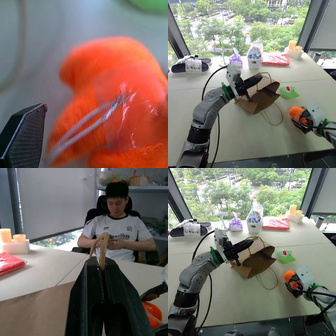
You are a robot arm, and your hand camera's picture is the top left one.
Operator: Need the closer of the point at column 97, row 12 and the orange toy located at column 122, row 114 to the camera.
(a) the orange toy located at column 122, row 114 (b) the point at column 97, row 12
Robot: (a)
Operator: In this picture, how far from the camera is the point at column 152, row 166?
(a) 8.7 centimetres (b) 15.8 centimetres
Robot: (a)
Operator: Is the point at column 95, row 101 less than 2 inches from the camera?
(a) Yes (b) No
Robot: (b)
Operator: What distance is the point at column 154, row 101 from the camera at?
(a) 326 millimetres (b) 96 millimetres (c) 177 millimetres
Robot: (b)
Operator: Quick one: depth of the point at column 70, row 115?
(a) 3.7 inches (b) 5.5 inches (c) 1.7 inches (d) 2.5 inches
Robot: (a)
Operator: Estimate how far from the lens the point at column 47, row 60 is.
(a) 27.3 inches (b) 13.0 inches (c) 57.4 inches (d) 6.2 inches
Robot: (d)
